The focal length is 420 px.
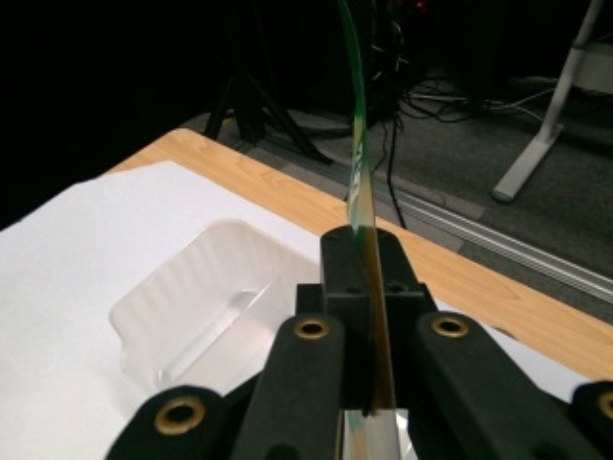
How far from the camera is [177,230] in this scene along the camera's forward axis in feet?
1.601

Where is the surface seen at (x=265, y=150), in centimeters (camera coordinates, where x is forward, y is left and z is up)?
(170.2, 16.6, 32.3)

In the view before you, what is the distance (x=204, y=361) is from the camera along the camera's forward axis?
1.016ft

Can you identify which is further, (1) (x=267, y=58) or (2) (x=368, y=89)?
(2) (x=368, y=89)

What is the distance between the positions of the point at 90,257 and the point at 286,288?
244mm

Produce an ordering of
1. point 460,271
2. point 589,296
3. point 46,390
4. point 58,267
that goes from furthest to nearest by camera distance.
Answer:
point 589,296
point 58,267
point 460,271
point 46,390

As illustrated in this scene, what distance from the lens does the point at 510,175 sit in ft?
4.584

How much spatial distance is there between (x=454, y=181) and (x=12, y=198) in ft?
4.413

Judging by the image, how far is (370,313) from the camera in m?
0.079

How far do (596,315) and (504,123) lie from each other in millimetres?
901

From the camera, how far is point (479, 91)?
167.9 centimetres

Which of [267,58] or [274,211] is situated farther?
[267,58]

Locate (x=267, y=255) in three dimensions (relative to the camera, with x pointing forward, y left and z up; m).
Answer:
(0.357, 0.033, -0.022)

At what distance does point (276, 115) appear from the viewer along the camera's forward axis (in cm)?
154.2

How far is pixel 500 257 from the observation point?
3.953ft

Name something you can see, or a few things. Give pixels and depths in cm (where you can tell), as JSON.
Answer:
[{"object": "tray", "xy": [194, 307], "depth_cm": 37.7}, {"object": "white sheet", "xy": [22, 288], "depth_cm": 44.7}, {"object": "packet", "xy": [361, 192]}]

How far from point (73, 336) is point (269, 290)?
205 millimetres

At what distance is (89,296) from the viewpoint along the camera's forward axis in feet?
1.423
